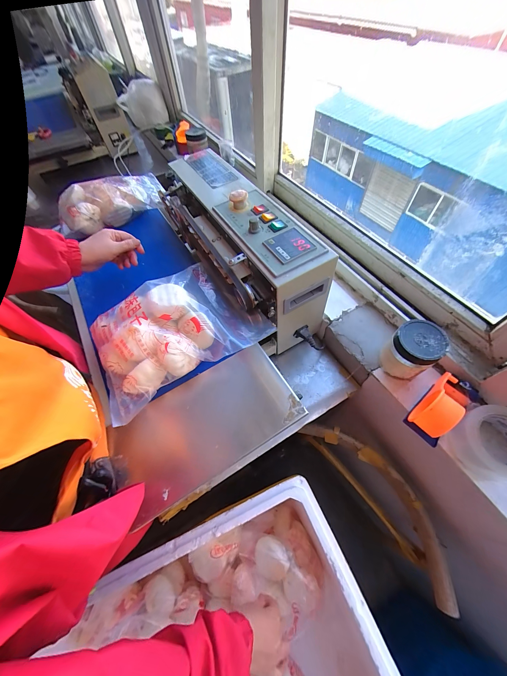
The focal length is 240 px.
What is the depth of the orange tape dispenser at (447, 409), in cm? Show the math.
Endpoints: (417, 434), (469, 384)
Actual span ≈ 12.6 cm
Span in the image = sqrt((469 - 417)^2 + (434 - 384)^2) = 72 px
Depth = focal length * actual span / span in the image = 240 * 12.6 / 72 = 42.0 cm
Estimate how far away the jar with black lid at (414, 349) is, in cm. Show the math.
Endpoints: (388, 375), (437, 325)
Actual span ≈ 13.5 cm
Span in the image = sqrt((437 - 388)^2 + (375 - 325)^2) = 70 px
Depth = focal length * actual span / span in the image = 240 * 13.5 / 70 = 46.3 cm
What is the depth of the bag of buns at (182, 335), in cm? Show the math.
Endpoints: (111, 422), (271, 322)
Actual span ≈ 33.4 cm
Span in the image = sqrt((271 - 111)^2 + (422 - 322)^2) = 189 px
Depth = focal length * actual span / span in the image = 240 * 33.4 / 189 = 42.4 cm
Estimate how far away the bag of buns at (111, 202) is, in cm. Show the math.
Endpoints: (58, 212), (165, 191)
Actual span ≈ 31.4 cm
Span in the image = sqrt((165 - 58)^2 + (212 - 191)^2) = 109 px
Depth = focal length * actual span / span in the image = 240 * 31.4 / 109 = 69.1 cm
